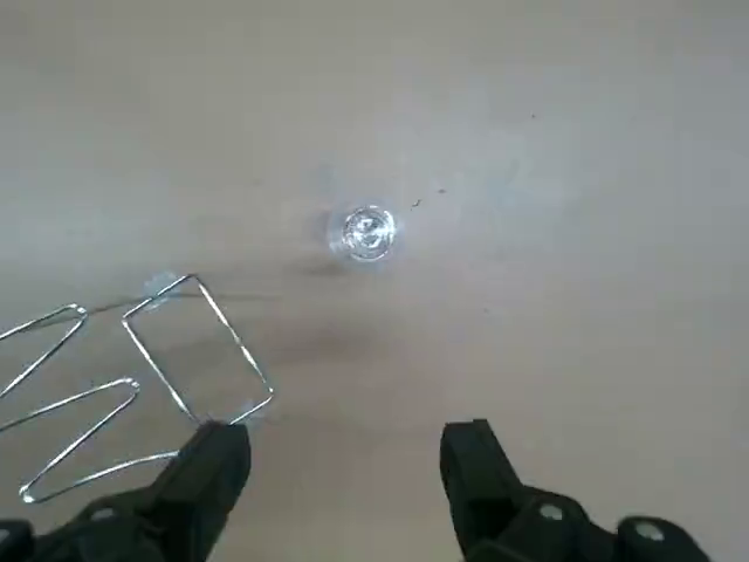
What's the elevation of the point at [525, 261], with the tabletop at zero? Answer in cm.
0.0
